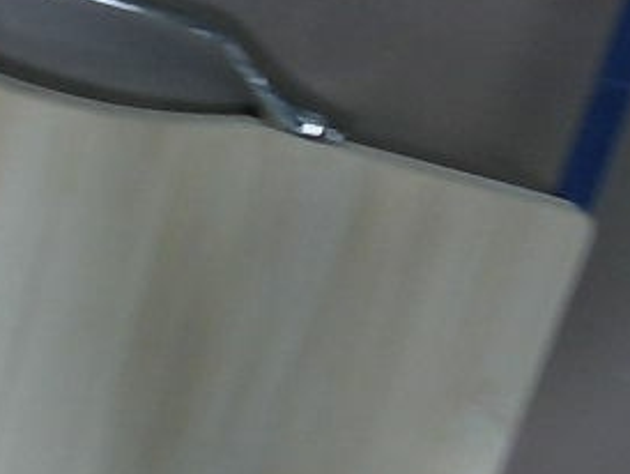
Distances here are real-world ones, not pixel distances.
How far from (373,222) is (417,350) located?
0.033 m

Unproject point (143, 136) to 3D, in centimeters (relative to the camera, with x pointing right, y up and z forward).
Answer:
(-3.7, 2.2, 23.2)

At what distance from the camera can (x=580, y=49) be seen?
24.2cm

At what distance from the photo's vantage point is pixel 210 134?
233mm

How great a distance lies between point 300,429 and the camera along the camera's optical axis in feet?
0.827

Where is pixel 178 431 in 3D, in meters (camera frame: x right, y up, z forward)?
(-0.032, -0.046, 0.250)

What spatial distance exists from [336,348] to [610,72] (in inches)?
3.53

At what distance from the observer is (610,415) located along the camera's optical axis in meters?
0.269

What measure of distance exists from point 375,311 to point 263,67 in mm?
61

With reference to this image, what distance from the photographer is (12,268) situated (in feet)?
0.774

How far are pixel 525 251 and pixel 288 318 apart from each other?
0.185 ft

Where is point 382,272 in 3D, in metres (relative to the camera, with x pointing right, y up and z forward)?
(0.015, -0.008, 0.243)

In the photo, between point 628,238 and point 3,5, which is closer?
point 3,5

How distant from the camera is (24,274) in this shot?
0.237 m

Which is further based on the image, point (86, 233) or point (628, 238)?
point (628, 238)

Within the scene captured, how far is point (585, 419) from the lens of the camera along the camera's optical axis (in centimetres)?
26.8

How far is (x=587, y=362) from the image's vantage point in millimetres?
264

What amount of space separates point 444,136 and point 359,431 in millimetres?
72

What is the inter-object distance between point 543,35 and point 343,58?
4.6 centimetres

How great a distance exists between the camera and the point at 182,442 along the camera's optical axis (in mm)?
251

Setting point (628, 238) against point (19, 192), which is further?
point (628, 238)
